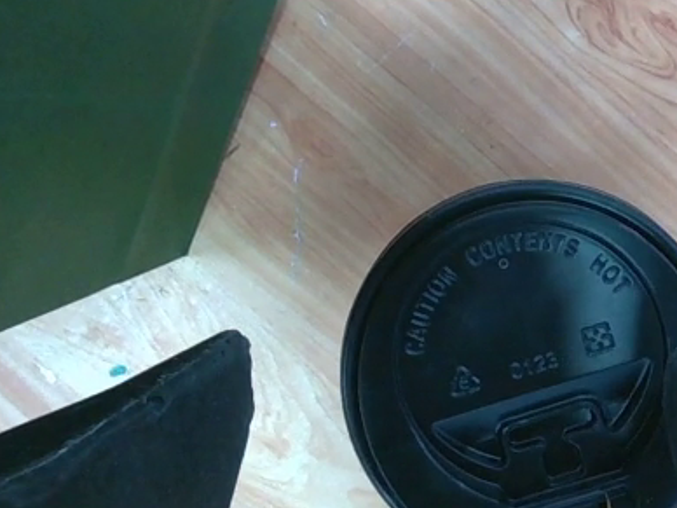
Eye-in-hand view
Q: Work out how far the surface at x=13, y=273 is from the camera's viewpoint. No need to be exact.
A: ~7 inches
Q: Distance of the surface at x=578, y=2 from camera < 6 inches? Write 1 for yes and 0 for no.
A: 0
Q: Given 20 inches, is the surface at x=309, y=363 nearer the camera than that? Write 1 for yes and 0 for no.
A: 1
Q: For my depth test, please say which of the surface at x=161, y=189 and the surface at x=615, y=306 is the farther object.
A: The surface at x=161, y=189
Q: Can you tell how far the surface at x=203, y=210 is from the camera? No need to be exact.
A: ~11 inches
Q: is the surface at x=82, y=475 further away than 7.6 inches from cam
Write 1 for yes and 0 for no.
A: 0
